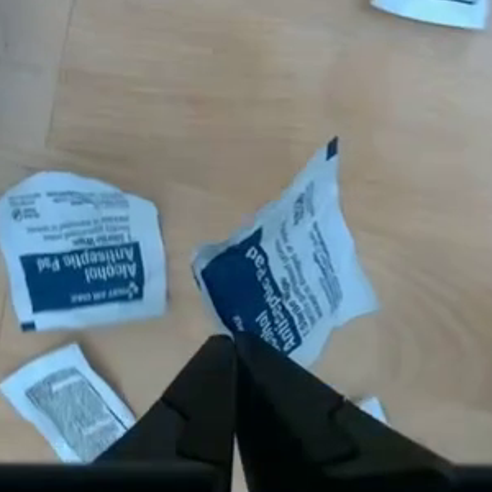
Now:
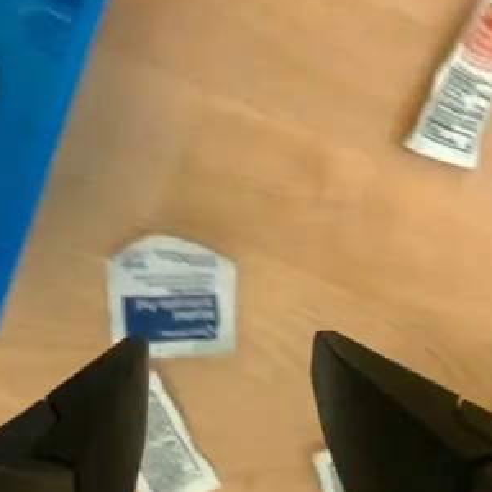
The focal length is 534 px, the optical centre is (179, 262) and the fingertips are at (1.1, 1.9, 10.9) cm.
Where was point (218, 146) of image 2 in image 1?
[109, 42]
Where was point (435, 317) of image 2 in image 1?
[440, 246]
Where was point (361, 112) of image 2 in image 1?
out of view
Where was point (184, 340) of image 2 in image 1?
[102, 303]
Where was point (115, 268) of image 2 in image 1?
[4, 220]
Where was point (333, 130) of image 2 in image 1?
out of view
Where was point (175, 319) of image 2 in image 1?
[86, 278]
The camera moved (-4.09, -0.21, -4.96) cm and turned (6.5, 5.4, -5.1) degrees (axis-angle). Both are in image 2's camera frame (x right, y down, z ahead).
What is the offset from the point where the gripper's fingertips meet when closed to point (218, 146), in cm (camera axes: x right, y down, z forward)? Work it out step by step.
Same point in image 1: (109, 42)
Lens distortion: small
With the camera's turn undone = (109, 42) rotated by (-6.5, -5.4, 5.1) degrees = (78, 100)
Disparity in x = 78 - 218 = -140 px
Pixels from centre = 78 - 179 = -101 px
Depth = (focal length * move right - pixels from centre * move ahead) / disparity = (534 * (-4.09) - (-101) * (-4.96)) / (-140) = (-2184.06 - 500.96) / (-140) = -2685.02 / (-140) = 19.2 cm
Right of the camera = (x - centre x) * depth / focal length = (218 - 179) * 19.2 / 534 = 1.4 cm
Down from the camera = (y - centre y) * depth / focal length = (146 - 262) * 19.2 / 534 = -4.2 cm
From the fingertips = (right, down, depth) - fingertips = (1.4, -4.2, 19.2) - (1.1, 1.9, 10.9) = (0.3, -6.1, 8.3) cm
Between the fingers? no
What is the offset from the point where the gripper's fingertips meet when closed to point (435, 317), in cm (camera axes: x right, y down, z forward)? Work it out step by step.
Same point in image 1: (440, 246)
Lens distortion: small
With the camera's turn undone = (440, 246) rotated by (-6.5, -5.4, 5.1) degrees = (379, 326)
Disparity in x = 379 - 435 = -56 px
Pixels from centre = 379 - 179 = 200 px
Depth = (focal length * move right - pixels from centre * move ahead) / disparity = (534 * (-4.09) - 200 * (-4.96)) / (-56) = (-2184.06 - (-992)) / (-56) = -1192.06 / (-56) = 21.3 cm
Right of the camera = (x - centre x) * depth / focal length = (435 - 179) * 21.3 / 534 = 10.2 cm
Down from the camera = (y - centre y) * depth / focal length = (317 - 262) * 21.3 / 534 = 2.2 cm
From the fingertips = (right, down, depth) - fingertips = (10.2, 2.2, 21.3) - (1.1, 1.9, 10.9) = (9.1, 0.3, 10.4) cm
Between the fingers? no
